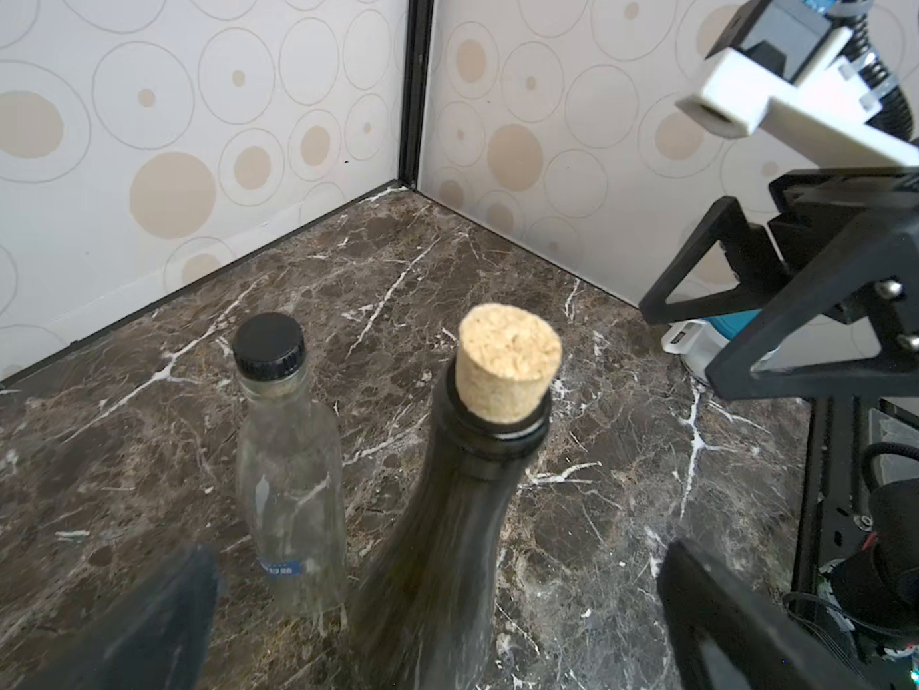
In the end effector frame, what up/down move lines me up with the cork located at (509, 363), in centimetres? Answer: up: 3.8 cm
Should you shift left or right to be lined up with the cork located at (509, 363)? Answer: right
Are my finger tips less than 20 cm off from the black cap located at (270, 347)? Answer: yes
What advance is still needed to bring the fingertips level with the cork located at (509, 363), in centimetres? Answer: 1.4 cm
